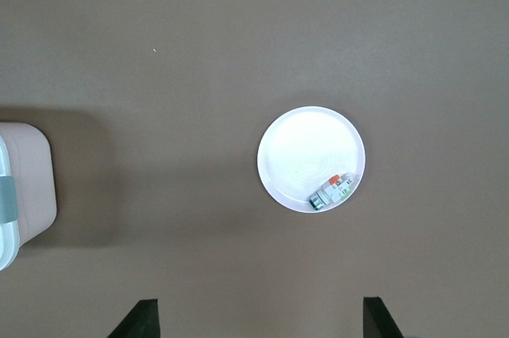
Query: I'd like to know the width of the plate at (311,145). (in centimetres) Tell me briefly.
Result: Looks like 18.6 cm.
